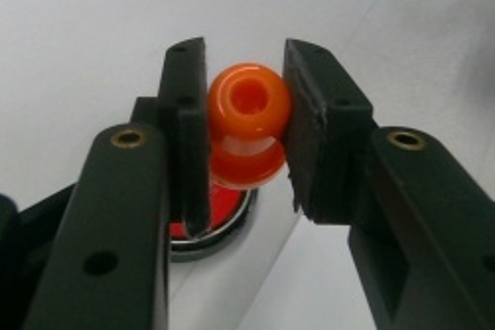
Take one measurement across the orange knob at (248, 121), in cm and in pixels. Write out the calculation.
Physical size ≈ 3.1 cm
Endpoints: (248, 64), (248, 188)
Size in pixels = 188 - 64 = 124 px
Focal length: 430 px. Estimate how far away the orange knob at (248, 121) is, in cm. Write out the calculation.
Distance = focal length * physical size / size in pixels = 430 * 3.1 / 124 = 10.8 cm
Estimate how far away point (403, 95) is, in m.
0.242
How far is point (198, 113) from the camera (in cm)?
7.8
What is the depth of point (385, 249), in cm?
7.3
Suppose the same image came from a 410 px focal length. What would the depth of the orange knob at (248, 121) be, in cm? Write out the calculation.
Distance = focal length * physical size / size in pixels = 410 * 3.1 / 124 = 10.2 cm
